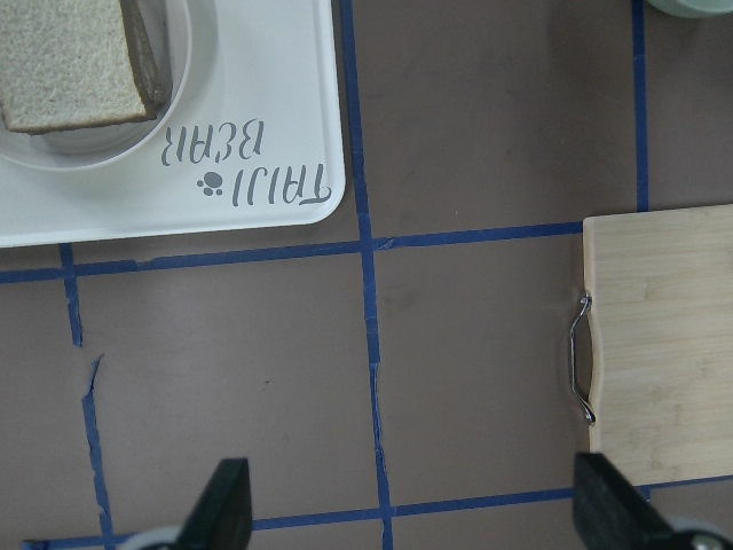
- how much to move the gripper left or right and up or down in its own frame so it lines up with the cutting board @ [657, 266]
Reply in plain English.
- To center the cutting board @ [657, 266] on the tool axis, the gripper moves 22.9 centimeters to the right and 3.3 centimeters up.
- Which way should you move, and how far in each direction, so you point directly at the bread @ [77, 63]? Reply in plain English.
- Roughly 22.1 centimeters to the left and 18.4 centimeters up.
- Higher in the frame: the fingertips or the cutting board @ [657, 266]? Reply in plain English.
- In the frame, the cutting board @ [657, 266] appears higher than the fingertips.
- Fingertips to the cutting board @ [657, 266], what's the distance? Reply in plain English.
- I'd put it at 37.2 centimeters.
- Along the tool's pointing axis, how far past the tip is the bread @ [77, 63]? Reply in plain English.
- Approx. 24.0 centimeters.
